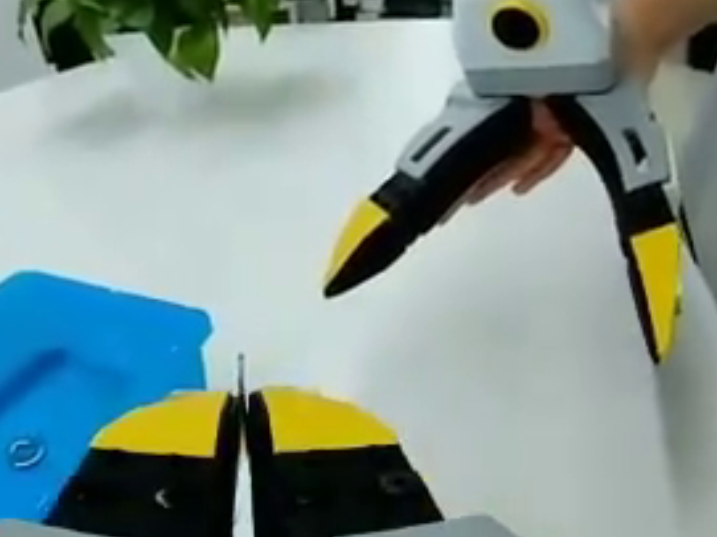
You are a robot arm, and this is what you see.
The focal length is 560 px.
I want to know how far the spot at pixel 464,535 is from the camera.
66 mm.

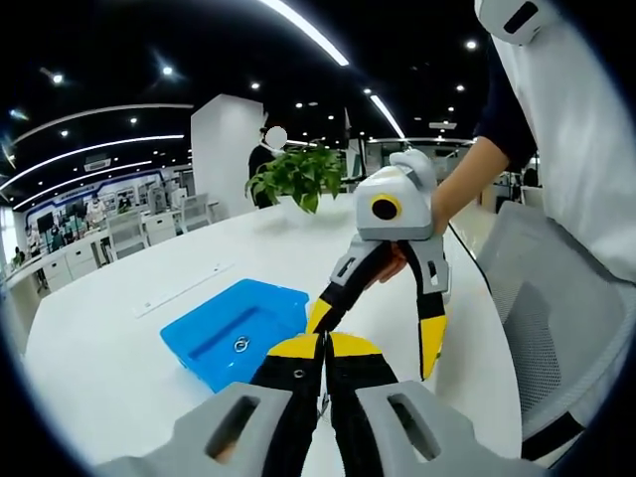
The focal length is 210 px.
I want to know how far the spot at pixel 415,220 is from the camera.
173 mm.

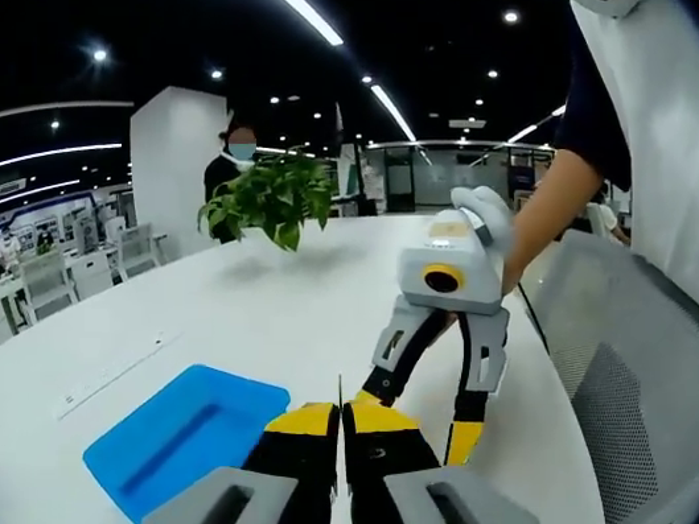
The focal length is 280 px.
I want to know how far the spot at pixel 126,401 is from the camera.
230 mm.

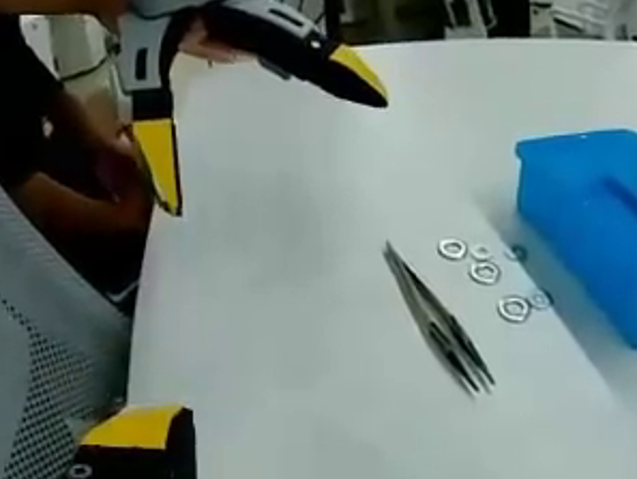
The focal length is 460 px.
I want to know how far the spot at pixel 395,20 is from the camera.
2615 mm.

